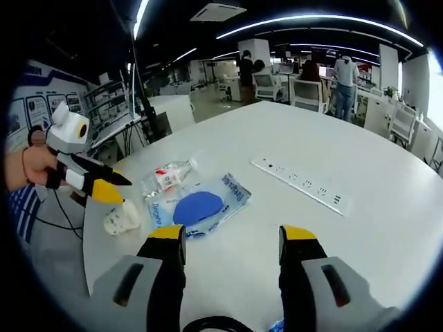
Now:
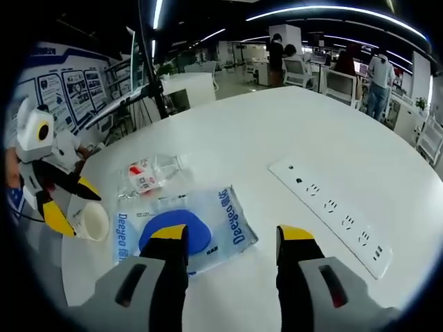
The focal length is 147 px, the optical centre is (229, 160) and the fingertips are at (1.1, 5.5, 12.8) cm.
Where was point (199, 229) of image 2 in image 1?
[214, 199]
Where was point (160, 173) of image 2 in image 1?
[179, 173]
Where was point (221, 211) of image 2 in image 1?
[226, 187]
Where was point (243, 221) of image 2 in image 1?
[240, 187]
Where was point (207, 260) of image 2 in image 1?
[223, 215]
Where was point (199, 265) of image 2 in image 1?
[219, 219]
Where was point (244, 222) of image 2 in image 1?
[241, 187]
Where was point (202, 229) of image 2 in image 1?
[216, 200]
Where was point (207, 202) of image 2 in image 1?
[216, 183]
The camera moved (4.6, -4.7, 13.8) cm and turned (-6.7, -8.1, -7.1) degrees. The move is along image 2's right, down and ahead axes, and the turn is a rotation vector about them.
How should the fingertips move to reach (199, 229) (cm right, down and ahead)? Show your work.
Match in image 1: (214, 199)
Lens distortion: too large to triangulate
Depth ≈ 17.8 cm
Right of the camera ≈ -4.1 cm
Down from the camera ≈ 9.3 cm
Offset = (right, down, depth) − fingertips = (-4.1, 9.3, 17.8) − (1.1, 5.5, 12.8) = (-5.2, 3.8, 5.0) cm
If I closed now, would that point be between the fingertips? no
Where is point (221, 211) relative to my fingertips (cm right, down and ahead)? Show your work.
Match in image 1: (226, 187)
Lens distortion: small
With the camera's turn undone = (226, 187) rotated by (6.7, 8.1, 7.1) degrees = (244, 170)
Shift in y = 170 − 211 = -41 px
Pixels from centre = 170 − 160 = 10 px
Depth = (focal length × move down − pixels from centre × move ahead) / shift = (147 × (-4.7) − 10 × 13.8) / (-41) = (-690.9 − 138) / (-41) = -828.9 / (-41) = 20.2 cm
Right of the camera ≈ -1.1 cm
Down from the camera ≈ 7.3 cm
Offset = (right, down, depth) − fingertips = (-1.1, 7.3, 20.2) − (1.1, 5.5, 12.8) = (-2.2, 1.8, 7.4) cm
If I closed now, would that point be between the fingertips? no
